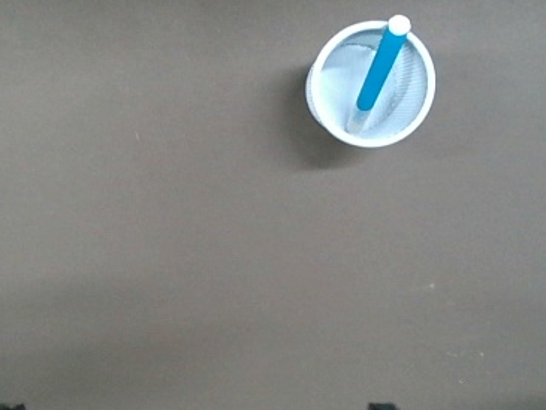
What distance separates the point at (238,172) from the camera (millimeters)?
Around 532 millimeters.

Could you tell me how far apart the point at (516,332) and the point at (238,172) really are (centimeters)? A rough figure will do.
Around 31 centimeters.

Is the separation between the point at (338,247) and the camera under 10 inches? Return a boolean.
False

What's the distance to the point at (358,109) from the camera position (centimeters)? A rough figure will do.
Around 49 centimeters.

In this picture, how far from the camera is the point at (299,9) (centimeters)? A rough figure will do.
Around 51 centimeters.

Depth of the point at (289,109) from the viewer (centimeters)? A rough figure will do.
Around 53 centimeters.

